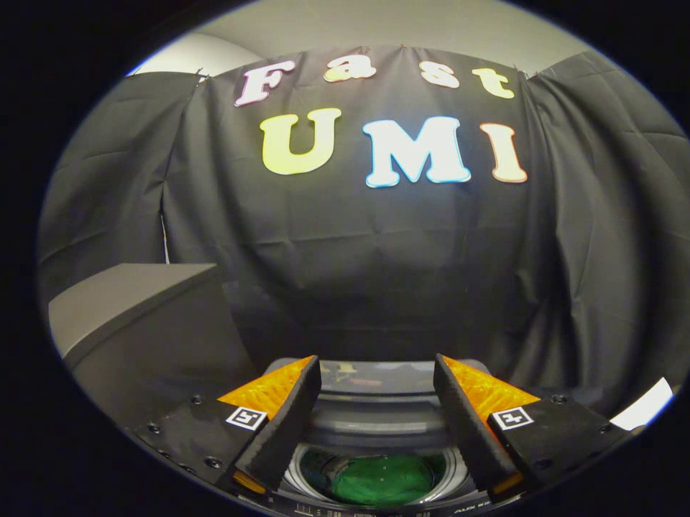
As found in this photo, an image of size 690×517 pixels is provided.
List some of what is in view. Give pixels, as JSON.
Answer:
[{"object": "green garment", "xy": [380, 480]}]

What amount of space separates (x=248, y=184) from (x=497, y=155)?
90.7 cm

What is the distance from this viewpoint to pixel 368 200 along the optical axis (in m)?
0.729

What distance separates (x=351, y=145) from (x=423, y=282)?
0.588 meters

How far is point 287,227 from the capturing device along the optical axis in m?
0.788

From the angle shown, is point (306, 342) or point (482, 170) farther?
point (306, 342)

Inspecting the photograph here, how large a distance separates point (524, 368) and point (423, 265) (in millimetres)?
663

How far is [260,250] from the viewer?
0.812m

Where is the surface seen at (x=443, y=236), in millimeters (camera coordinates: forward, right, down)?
(687, 306, -82)

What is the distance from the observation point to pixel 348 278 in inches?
29.85

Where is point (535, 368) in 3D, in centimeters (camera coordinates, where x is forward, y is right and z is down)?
(58.7, 71.7, 49.0)

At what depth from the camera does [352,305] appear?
0.766 meters

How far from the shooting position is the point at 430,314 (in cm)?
72.4

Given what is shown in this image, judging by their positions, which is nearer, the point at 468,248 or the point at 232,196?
the point at 468,248

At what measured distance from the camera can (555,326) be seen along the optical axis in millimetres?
567

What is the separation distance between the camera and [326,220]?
0.762 m

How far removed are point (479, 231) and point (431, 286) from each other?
262 mm
